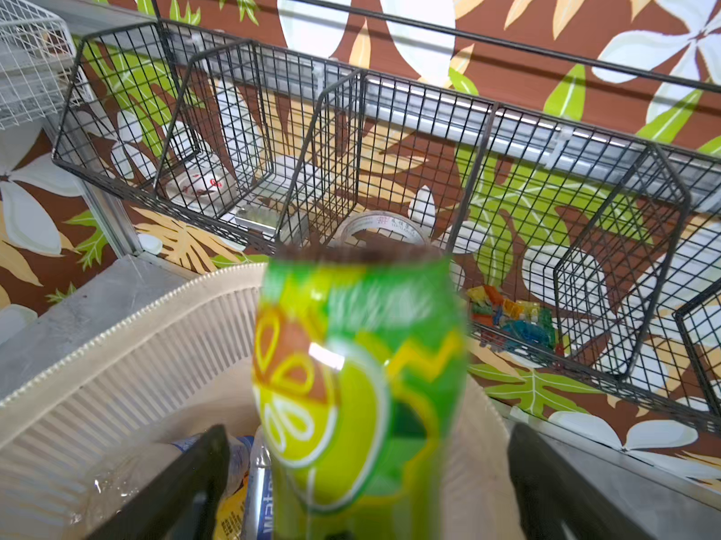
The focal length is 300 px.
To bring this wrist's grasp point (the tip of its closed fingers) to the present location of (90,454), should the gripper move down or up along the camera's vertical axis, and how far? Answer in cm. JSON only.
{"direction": "down", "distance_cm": 6.4}

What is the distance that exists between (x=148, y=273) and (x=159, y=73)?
369 mm

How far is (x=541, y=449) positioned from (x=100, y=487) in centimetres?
28.8

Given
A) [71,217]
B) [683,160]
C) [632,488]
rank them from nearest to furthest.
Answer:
[683,160]
[632,488]
[71,217]

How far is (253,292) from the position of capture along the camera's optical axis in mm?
246

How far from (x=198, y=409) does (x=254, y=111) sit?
303 millimetres

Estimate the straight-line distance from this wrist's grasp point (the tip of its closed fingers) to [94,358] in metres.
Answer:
0.179

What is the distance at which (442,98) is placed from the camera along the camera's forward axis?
24.6cm

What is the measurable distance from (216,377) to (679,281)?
17.55 inches

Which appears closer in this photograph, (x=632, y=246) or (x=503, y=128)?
(x=503, y=128)

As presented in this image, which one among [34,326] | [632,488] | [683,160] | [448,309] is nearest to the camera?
[448,309]

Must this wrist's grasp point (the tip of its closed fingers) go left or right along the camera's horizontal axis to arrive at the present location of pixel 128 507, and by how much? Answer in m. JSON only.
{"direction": "left", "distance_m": 0.050}

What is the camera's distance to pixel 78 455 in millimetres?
196

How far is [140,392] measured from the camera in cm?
21.9

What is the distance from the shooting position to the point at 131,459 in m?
0.234

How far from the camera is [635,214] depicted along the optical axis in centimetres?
27.2

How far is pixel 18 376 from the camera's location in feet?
1.482

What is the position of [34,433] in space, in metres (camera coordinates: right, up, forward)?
(-0.177, -0.083, 0.168)

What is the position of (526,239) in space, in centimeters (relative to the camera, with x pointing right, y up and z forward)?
(18.2, 3.1, 32.9)

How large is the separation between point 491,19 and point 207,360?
341mm

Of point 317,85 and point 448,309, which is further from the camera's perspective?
point 317,85

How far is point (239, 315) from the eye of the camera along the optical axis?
0.254 metres

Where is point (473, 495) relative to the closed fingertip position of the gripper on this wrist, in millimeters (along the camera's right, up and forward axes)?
(68, -79, 90)

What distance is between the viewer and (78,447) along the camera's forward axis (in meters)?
0.194

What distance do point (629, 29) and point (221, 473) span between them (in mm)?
331

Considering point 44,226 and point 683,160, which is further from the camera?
point 44,226

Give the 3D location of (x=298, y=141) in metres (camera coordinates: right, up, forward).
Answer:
(-0.073, 0.144, 0.363)
